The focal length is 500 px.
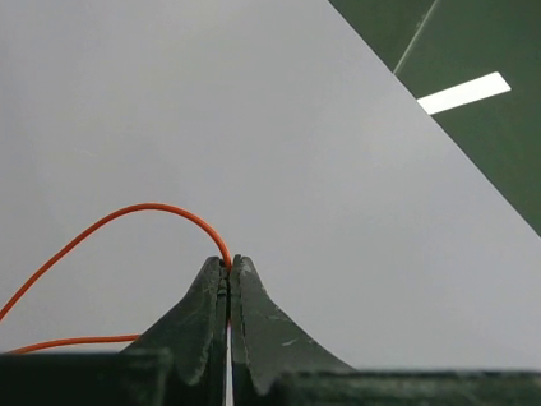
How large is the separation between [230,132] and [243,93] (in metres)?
0.035

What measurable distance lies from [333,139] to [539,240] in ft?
1.006

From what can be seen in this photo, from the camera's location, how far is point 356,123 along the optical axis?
0.469 metres

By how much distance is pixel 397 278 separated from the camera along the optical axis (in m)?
0.488

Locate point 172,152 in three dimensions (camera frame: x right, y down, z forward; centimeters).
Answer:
(-7.4, -3.8, 37.4)

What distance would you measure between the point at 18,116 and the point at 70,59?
5.5 centimetres

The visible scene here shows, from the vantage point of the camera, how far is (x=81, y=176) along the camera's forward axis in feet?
1.106

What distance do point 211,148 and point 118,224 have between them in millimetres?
95

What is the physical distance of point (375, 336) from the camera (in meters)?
0.470

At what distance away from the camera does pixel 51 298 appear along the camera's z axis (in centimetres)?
32.1

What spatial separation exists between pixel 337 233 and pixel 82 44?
0.860 feet

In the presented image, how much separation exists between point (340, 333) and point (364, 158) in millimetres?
161

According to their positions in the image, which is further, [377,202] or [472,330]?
[472,330]

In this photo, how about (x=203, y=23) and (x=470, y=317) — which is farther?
(x=470, y=317)

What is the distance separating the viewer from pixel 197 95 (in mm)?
386

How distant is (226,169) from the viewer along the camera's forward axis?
39.8 centimetres

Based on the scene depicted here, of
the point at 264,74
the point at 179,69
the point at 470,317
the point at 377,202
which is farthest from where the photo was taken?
the point at 470,317

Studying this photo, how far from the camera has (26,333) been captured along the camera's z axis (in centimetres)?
31.1

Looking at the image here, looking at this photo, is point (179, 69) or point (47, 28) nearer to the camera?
point (47, 28)

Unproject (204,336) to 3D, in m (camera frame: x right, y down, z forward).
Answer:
(-0.011, 0.023, 0.085)

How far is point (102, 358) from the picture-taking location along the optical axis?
34mm

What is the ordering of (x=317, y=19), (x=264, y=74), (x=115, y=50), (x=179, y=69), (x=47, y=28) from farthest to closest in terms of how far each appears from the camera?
(x=317, y=19), (x=264, y=74), (x=179, y=69), (x=115, y=50), (x=47, y=28)

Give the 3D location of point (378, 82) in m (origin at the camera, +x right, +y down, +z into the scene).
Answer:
(0.101, -0.114, 0.483)
